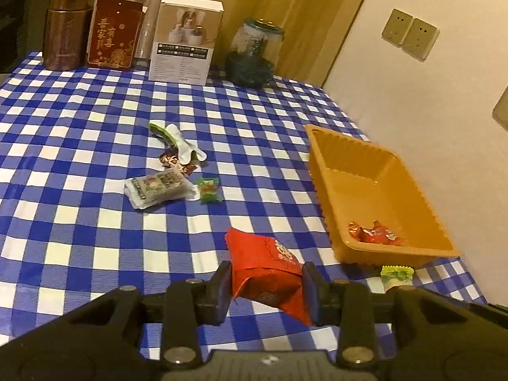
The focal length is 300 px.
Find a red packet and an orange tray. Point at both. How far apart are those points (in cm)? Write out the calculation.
Red packet: pixel (267, 273), depth ~ 13.8 cm
Orange tray: pixel (363, 184), depth ~ 55.9 cm
Gap in the image plane ~ 19.1 cm
Depth gap = 55.9 - 13.8 = 42.1 cm
Total distance = sqrt(gap in the image plane**2 + depth gap**2) = sqrt(19.1**2 + 42.1**2) = 46.2 cm
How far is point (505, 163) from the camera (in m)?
0.410
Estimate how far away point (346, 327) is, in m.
0.072
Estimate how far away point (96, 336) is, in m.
0.060
